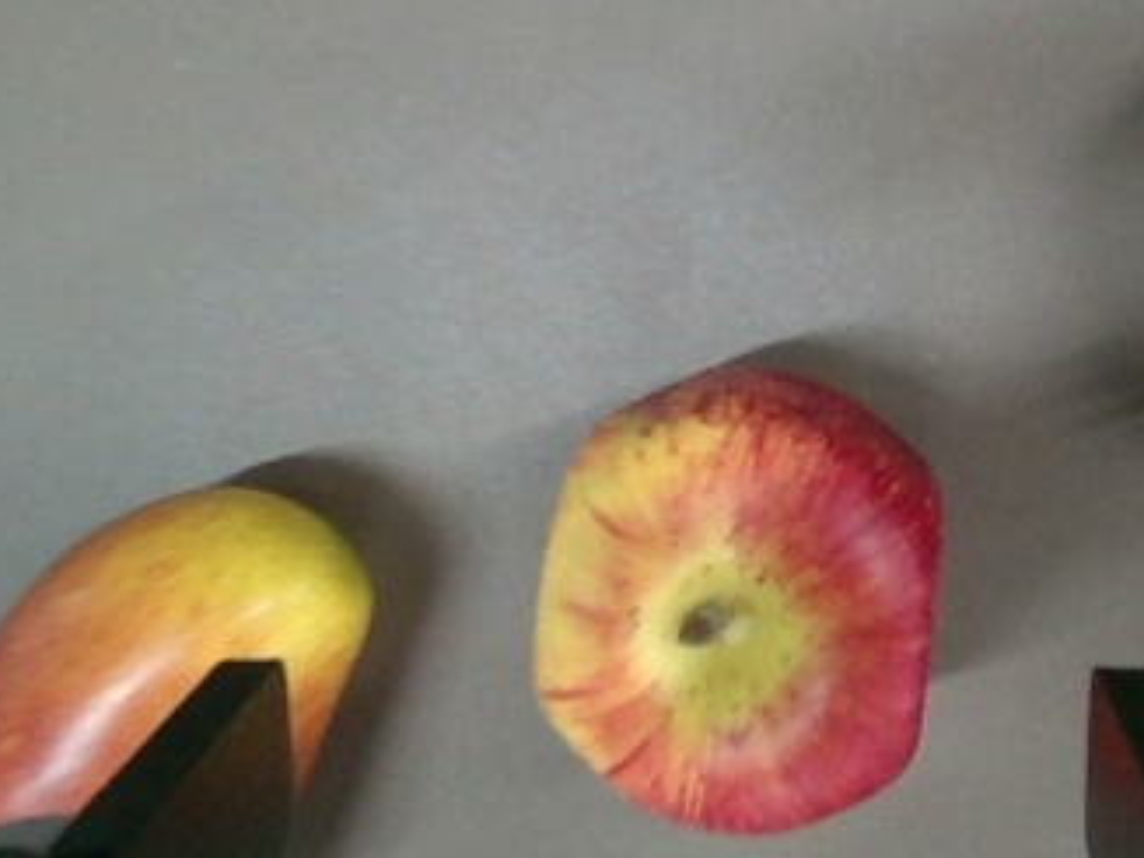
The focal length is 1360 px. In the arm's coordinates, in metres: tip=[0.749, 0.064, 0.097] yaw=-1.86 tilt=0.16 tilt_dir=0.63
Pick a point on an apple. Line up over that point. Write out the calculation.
Apple: pixel (736, 593)
Spot straight below the gripper: (738, 649)
Offset right in the picture ≈ 0.001 m
Offset up in the picture ≈ 0.009 m
Picture right, in the arm's axes = (cos(yaw), sin(yaw)) = (cos(-1.86), sin(-1.86)) = (-0.285, -0.958)
Picture up, in the arm's axes = (-sin(yaw), cos(yaw)) = (0.958, -0.285)
Move = offset right × picture right + offset up × picture up = 0.001 × (-0.285, -0.958) + 0.009 × (0.958, -0.285) = (0.008, -0.004) m
New position = tip + move = (0.749, 0.064) + (0.008, -0.004) = (0.757, 0.060) m
Length of the move = √(0.008² + (-0.004)²) = 0.009 m
Already lined up (within 0.02 m)? 0.009 < 0.02, so yes
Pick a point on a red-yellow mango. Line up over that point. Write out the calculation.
Red-yellow mango: pixel (117, 674)
Spot straight below the gripper: (738, 649)
Offset right in the picture ≈ -0.109 m
Offset up in the picture ≈ -0.012 m
Picture right, in the arm's axes = (cos(yaw), sin(yaw)) = (cos(-1.86), sin(-1.86)) = (-0.285, -0.958)
Picture up, in the arm's axes = (-sin(yaw), cos(yaw)) = (0.958, -0.285)
Move = offset right × picture right + offset up × picture up = -0.109 × (-0.285, -0.958) + (-0.012) × (0.958, -0.285) = (0.020, 0.108) m
New position = tip + move = (0.749, 0.064) + (0.020, 0.108) = (0.769, 0.172) m
Length of the move = √(0.020² + 0.108²) = 0.110 m
Already lined up (within 0.02 m)? 0.110 ≥ 0.02, so no
